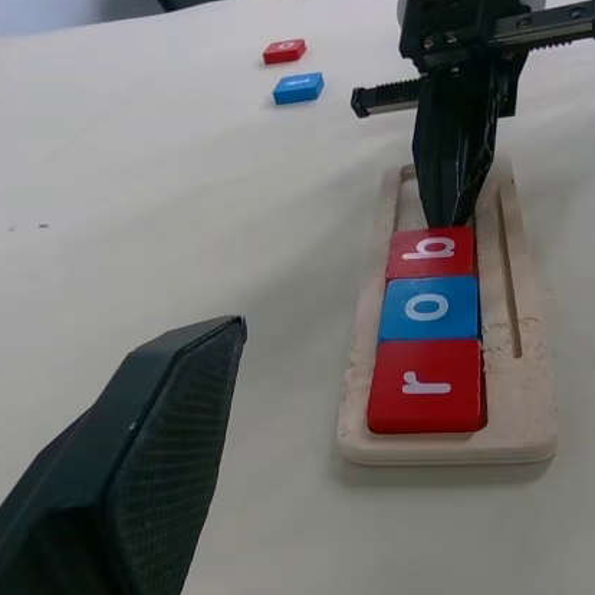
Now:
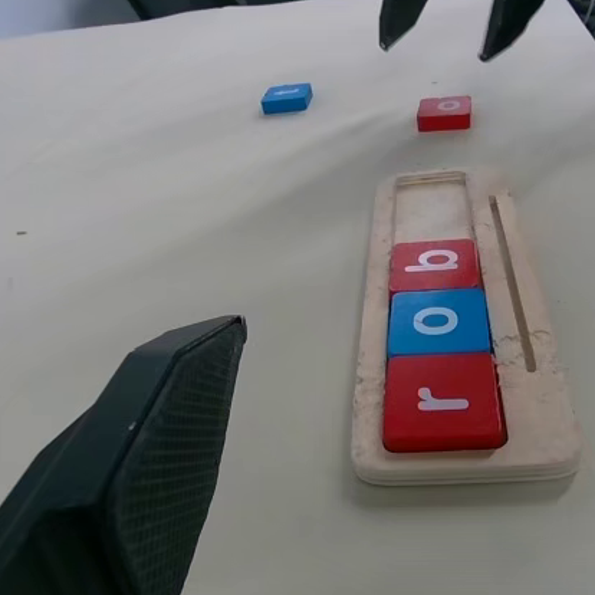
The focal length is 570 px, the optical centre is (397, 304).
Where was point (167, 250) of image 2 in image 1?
[178, 241]
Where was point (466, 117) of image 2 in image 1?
hidden
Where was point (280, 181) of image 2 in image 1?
[289, 171]
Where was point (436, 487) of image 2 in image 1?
[419, 469]
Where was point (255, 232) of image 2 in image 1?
[262, 221]
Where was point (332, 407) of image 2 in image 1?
[325, 391]
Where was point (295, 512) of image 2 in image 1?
[284, 491]
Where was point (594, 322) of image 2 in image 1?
[585, 308]
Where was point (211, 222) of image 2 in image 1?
[222, 212]
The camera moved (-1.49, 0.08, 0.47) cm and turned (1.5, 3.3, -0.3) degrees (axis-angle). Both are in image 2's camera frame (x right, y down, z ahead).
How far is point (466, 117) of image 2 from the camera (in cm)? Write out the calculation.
Match in image 1: hidden, so can't triangulate
Depth ~ 33.4 cm
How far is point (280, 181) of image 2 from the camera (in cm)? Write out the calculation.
Match in image 1: (289, 171)
Lens distortion: small
Without the rotation = (289, 171) rotated by (-1.5, -3.3, 0.3) degrees = (256, 184)
Shift in x = 256 - 280 = -24 px
Pixels from centre = 256 - 397 = -141 px
Depth = (focal length * move right - pixels from centre * move ahead) / shift = (570 * (-1.49) - (-141) * 0.47) / (-24) = (-849.3 - (-66.27)) / (-24) = -783.03 / (-24) = 32.6 cm
